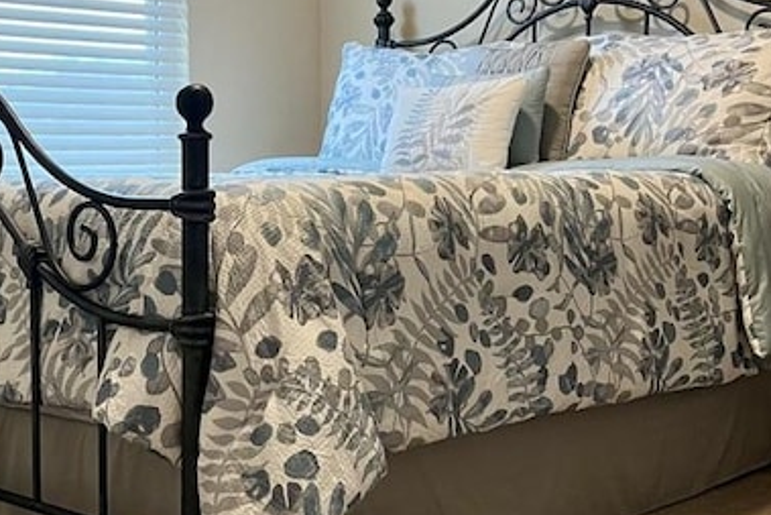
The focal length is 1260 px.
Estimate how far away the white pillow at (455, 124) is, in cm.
309.2
